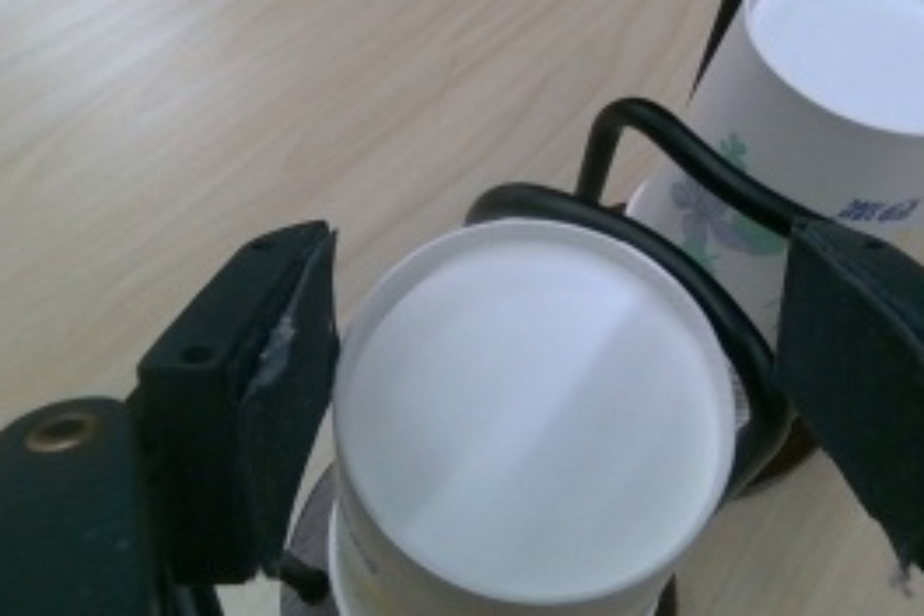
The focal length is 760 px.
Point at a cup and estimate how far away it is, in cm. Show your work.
Position in the image: (533, 421)
Endpoints: (337, 432), (733, 432)
Span in the image = 733 - 337 = 396 px
Physical span: about 4.4 cm
Distance from the camera = focal length * physical span / span in the image = 760 * 4.4 / 396 = 8.4 cm
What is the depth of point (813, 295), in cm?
9.0
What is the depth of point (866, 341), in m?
0.080
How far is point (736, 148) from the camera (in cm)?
15.4
